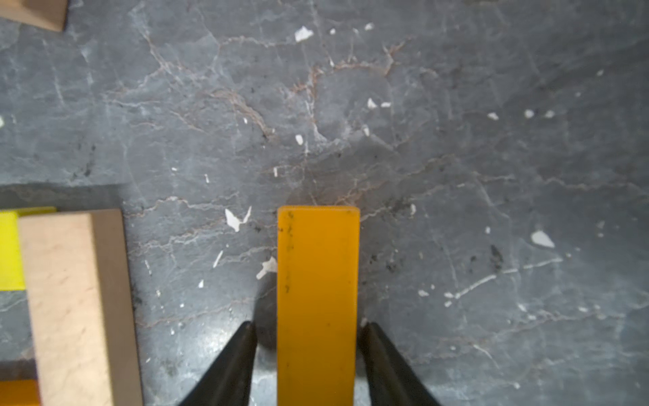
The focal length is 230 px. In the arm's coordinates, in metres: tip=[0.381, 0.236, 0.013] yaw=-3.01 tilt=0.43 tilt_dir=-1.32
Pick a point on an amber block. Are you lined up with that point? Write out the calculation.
Amber block: pixel (317, 267)
Going straight down, the gripper lands at: (314, 332)
Gap right in the image: about 0.002 m
Gap up in the image: about 0.029 m
Image right, in the arm's axes = (cos(yaw), sin(yaw)) = (cos(-3.01), sin(-3.01)) = (-0.991, -0.131)
Image up, in the arm's axes = (-sin(yaw), cos(yaw)) = (0.131, -0.991)
Move = gap right * image right + gap up * image up = 0.002 * (-0.991, -0.131) + 0.029 * (0.131, -0.991) = (0.002, -0.029) m
Goal = tip + move = (0.381, 0.236) + (0.002, -0.029) = (0.383, 0.207) m
Distance to move = sqrt(0.002^2 + (-0.029)^2) = 0.029 m
Lined up (within 0.02 m)? 0.029 >= 0.02, so no
